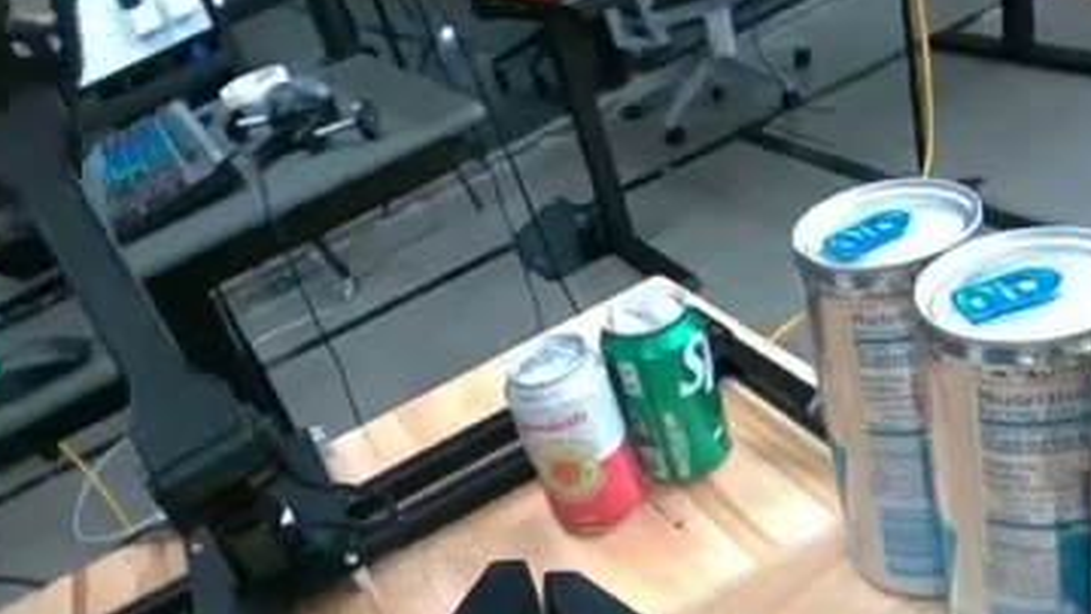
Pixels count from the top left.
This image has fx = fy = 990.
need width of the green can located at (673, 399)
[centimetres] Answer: The green can located at (673, 399): about 6.5 centimetres.
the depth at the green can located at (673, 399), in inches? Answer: The green can located at (673, 399) sits about 24.3 inches away.
